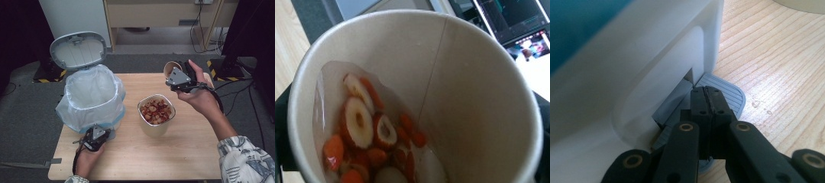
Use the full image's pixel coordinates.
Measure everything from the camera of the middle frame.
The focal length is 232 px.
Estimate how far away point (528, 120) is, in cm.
6.8
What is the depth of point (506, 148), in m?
0.073
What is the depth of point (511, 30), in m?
1.587
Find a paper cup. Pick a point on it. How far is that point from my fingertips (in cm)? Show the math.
Where the fingertips would meet: at (399, 76), depth ≈ 11.2 cm
Paper cup: at (469, 67), depth ≈ 9.5 cm
Forward = object depth - fingertip depth = 9.5 - 11.2 = -1.7 cm
Right of the fingertips ≈ 2.7 cm
Down from the fingertips ≈ -0.5 cm
Total distance = sqrt(forward^2 + right^2 + down^2) = sqrt((-1.7)^2 + 2.7^2 + (-0.5)^2) = 3.2 cm
